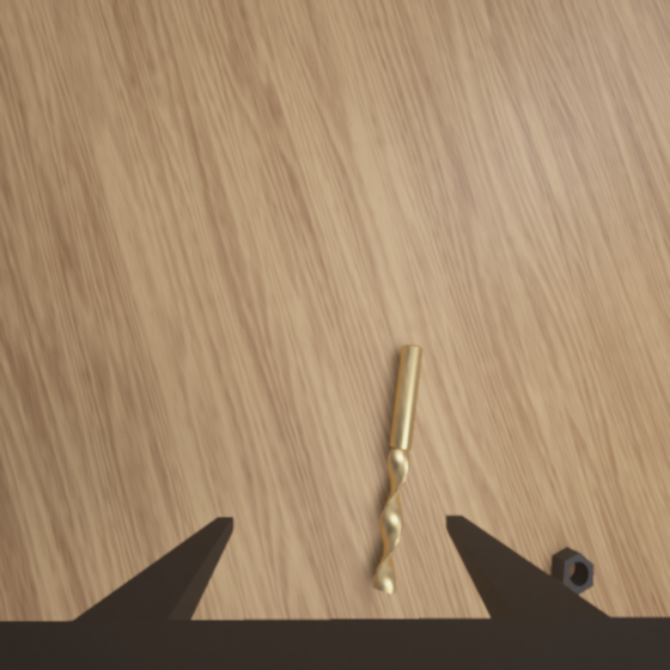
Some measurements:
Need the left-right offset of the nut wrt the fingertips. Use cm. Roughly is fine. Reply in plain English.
For the nut: 14 centimeters right.

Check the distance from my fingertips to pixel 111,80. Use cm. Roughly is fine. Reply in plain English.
Distance is 25 centimeters.

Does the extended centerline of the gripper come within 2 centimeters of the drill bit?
Nope

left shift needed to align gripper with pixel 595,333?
Nope

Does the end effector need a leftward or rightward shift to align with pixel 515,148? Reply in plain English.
Confirmed: right.

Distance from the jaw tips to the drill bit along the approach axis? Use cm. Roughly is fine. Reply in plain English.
Still 8 centimeters.

